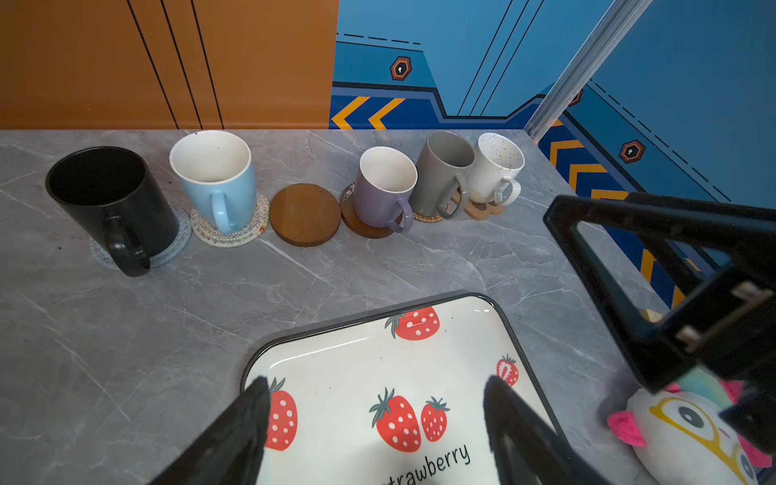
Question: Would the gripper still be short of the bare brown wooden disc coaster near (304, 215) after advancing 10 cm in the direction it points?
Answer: Yes.

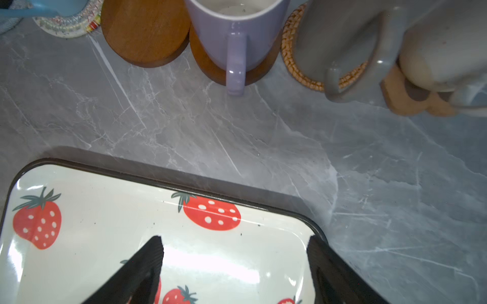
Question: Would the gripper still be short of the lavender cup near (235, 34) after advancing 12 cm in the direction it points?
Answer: No.

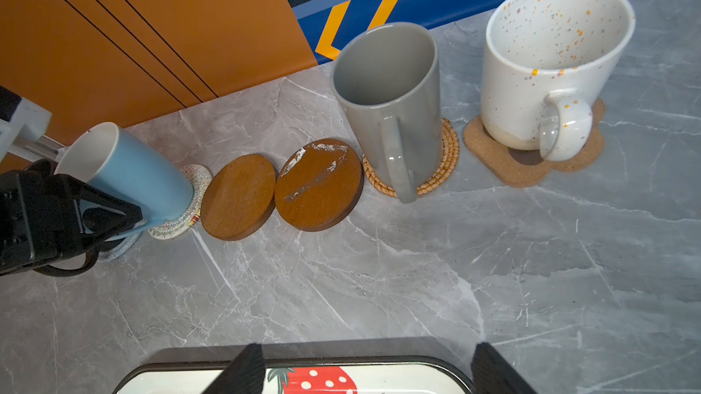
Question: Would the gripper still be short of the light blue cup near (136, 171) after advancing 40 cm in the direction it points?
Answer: No.

